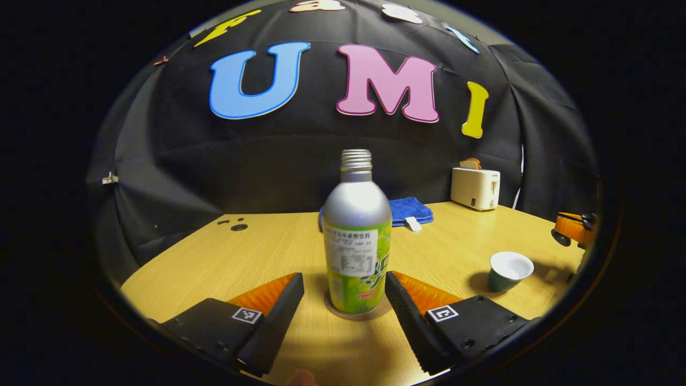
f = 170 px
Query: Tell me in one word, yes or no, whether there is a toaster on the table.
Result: Yes
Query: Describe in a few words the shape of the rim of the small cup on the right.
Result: Round, like a circle
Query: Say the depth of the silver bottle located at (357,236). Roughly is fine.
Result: around 12 cm
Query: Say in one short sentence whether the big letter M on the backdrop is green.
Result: No, the big letter M is pink.
